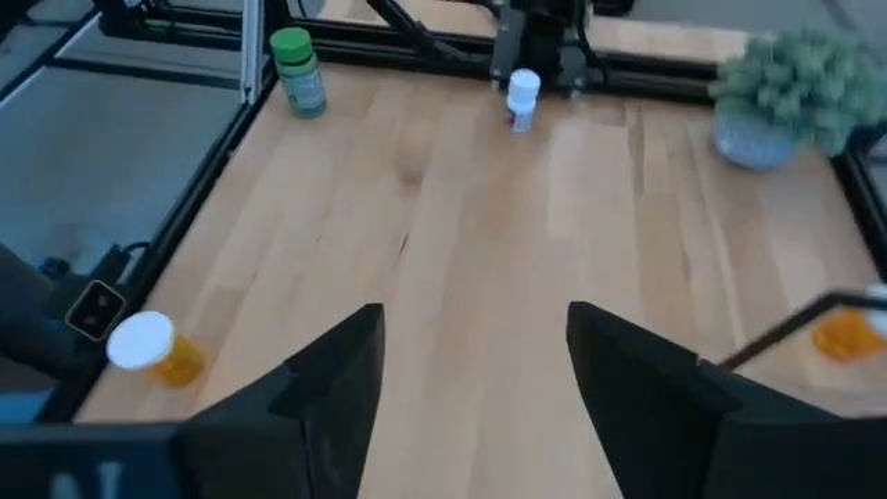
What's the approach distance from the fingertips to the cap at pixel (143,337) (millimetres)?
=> about 198 mm
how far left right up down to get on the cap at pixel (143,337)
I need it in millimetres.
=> left 238 mm and down 127 mm
